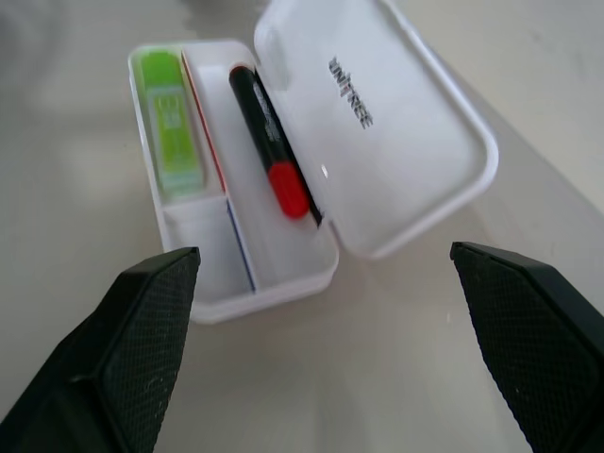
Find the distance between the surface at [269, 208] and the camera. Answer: 23.5 cm
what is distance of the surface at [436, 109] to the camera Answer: 17.4 cm
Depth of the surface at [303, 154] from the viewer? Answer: 24.4 cm
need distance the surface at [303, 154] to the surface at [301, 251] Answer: 6.6 cm
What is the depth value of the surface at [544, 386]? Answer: 6.5 cm
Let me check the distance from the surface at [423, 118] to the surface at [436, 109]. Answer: 0.7 cm
